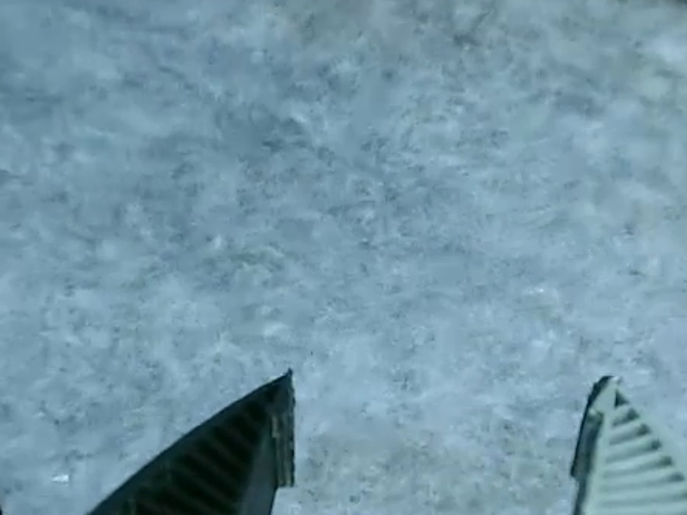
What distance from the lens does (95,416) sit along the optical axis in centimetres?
15.0

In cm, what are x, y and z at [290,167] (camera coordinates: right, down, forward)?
(-1.0, -1.7, 13.8)

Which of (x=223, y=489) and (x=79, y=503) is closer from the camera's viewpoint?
(x=223, y=489)

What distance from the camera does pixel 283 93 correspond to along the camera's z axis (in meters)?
0.135

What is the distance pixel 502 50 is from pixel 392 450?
84mm

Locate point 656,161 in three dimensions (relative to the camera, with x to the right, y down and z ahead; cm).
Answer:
(6.0, -1.8, 13.6)

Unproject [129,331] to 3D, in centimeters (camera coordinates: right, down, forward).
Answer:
(-4.5, 1.6, 14.6)

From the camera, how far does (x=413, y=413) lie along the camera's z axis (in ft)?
0.487

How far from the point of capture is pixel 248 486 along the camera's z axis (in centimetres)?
10.1

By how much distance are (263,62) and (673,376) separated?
0.104 meters

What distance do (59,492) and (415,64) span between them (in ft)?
0.393

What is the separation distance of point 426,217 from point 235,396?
2.18 inches

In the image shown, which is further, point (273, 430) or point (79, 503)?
point (79, 503)

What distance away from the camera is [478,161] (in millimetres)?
137

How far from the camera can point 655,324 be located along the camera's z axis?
5.63 inches

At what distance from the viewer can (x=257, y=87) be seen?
13.5 centimetres

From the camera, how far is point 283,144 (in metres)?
0.137

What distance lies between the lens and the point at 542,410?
148mm

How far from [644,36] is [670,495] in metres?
0.083

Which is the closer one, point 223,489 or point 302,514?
point 223,489

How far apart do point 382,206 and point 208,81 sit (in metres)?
0.041
